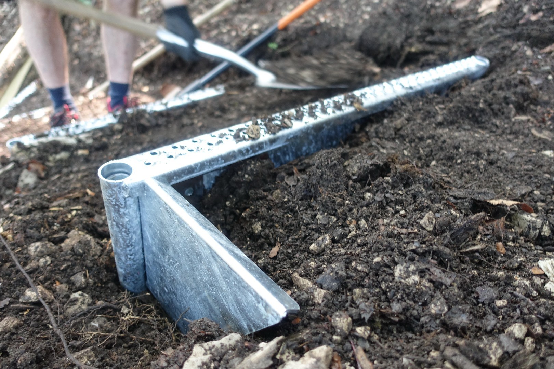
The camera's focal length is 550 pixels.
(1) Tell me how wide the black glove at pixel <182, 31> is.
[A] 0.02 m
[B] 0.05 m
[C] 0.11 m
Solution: C
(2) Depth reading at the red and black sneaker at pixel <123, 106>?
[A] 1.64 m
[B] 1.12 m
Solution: A
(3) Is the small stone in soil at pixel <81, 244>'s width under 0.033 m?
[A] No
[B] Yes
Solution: A
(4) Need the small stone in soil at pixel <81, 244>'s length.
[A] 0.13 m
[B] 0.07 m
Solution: B
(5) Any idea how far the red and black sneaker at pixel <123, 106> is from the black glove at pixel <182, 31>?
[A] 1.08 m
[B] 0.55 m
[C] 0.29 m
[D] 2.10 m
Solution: C
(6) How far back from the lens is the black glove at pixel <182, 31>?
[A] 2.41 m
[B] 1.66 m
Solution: B
